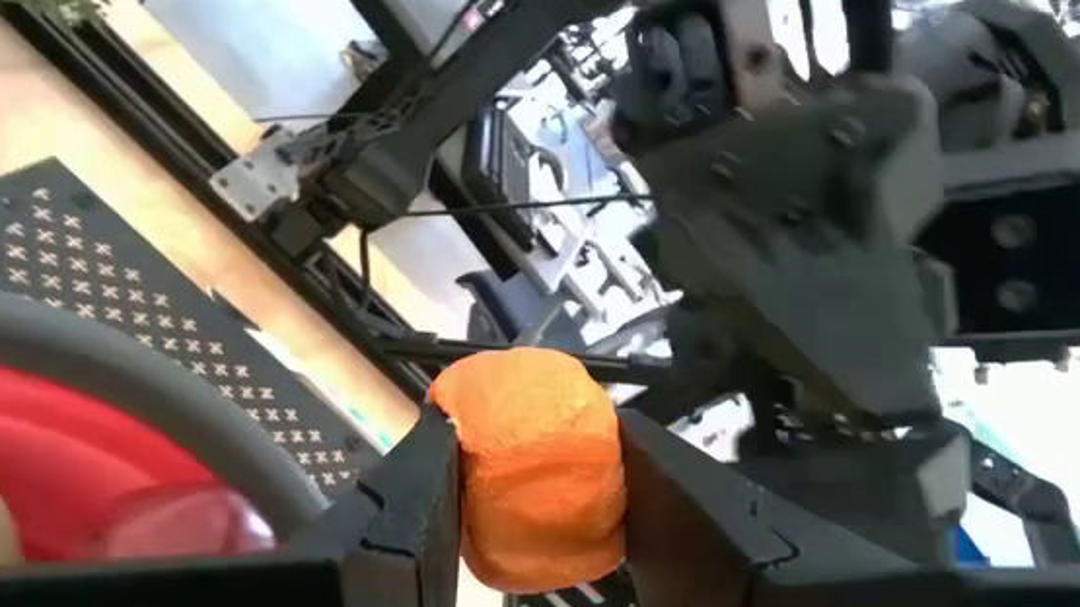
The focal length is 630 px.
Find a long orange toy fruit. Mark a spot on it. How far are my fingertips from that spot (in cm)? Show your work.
Where the fingertips would meet: at (540, 431), depth ≈ 11.0 cm
Long orange toy fruit: at (522, 399), depth ≈ 9.7 cm
Forward = object depth − fingertip depth = 9.7 − 11.0 = -1.3 cm
Right of the fingertips ≈ -0.4 cm
Down from the fingertips ≈ -0.7 cm
Total distance = √(forward² + right² + down²) = √((-1.3)² + (-0.4)² + (-0.7)²) = 1.5 cm
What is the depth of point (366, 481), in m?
0.08
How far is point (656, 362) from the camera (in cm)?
60.4
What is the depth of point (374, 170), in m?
0.53
